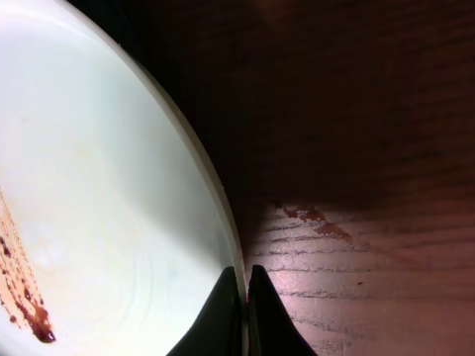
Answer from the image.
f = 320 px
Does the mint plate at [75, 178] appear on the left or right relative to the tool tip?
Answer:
For the mint plate at [75, 178], it's left.
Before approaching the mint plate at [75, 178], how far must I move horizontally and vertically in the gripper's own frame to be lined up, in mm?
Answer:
It's 57 mm left and 24 mm up.
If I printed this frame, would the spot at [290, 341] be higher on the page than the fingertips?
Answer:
No.
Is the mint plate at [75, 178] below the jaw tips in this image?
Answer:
No.
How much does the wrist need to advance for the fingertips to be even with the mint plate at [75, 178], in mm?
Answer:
Something like 28 mm.
